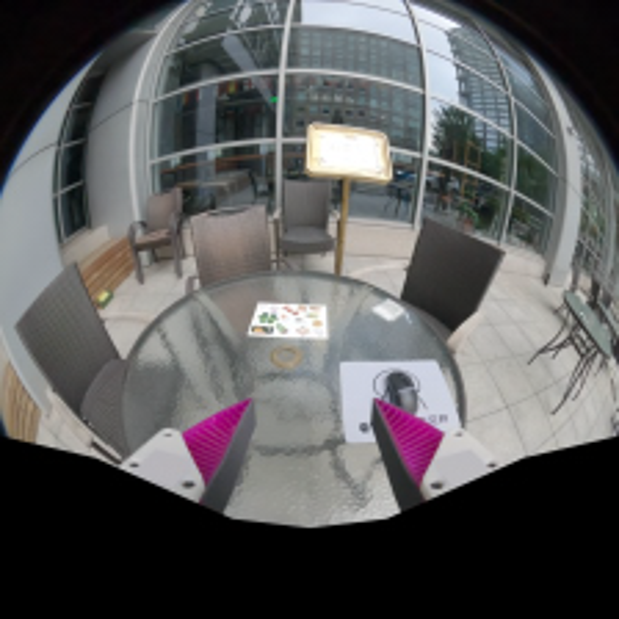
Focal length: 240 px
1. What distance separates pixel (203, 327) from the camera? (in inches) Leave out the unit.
25.9
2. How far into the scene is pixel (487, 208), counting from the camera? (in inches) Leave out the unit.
108.4
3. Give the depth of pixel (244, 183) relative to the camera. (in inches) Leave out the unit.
109.1
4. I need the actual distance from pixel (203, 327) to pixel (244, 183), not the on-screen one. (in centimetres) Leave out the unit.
275.6
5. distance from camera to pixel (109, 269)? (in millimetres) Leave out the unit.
2118
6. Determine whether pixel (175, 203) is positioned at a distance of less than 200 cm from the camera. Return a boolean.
False
